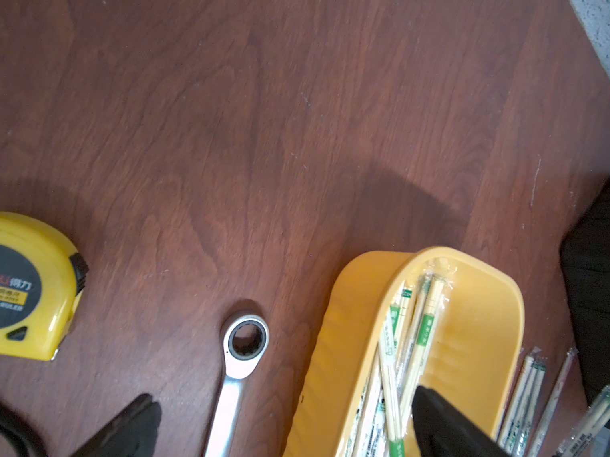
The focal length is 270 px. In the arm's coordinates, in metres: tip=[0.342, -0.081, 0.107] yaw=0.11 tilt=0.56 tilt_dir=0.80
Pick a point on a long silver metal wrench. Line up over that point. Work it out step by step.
Long silver metal wrench: at (245, 337)
Spot straight below the gripper: (229, 308)
Error right in the image ≈ 0.010 m
Error up in the image ≈ -0.021 m
Image right, in the arm's axes = (cos(yaw), sin(yaw)) = (cos(0.11), sin(0.11)) = (0.994, 0.110)
Image up, in the arm's axes = (-sin(yaw), cos(yaw)) = (-0.110, 0.994)
Move = error right × image right + error up × image up = 0.010 × (0.994, 0.110) + (-0.021) × (-0.110, 0.994) = (0.012, -0.020) m
New position = tip + move = (0.342, -0.081) + (0.012, -0.020) = (0.354, -0.101) m
Length of the move = √(0.012² + (-0.020)²) = 0.023 m
Lined up already (within 0.02 m)? 0.023 ≥ 0.02, so no
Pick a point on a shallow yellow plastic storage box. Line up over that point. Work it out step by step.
Shallow yellow plastic storage box: at (475, 352)
Spot straight below the gripper: (229, 308)
Error right in the image ≈ 0.207 m
Error up in the image ≈ -0.058 m
Image right, in the arm's axes = (cos(yaw), sin(yaw)) = (cos(0.11), sin(0.11)) = (0.994, 0.110)
Image up, in the arm's axes = (-sin(yaw), cos(yaw)) = (-0.110, 0.994)
Move = error right × image right + error up × image up = 0.207 × (0.994, 0.110) + (-0.058) × (-0.110, 0.994) = (0.212, -0.035) m
New position = tip + move = (0.342, -0.081) + (0.212, -0.035) = (0.554, -0.116) m
Length of the move = √(0.212² + (-0.035)²) = 0.215 m
Lined up already (within 0.02 m)? 0.215 ≥ 0.02, so no
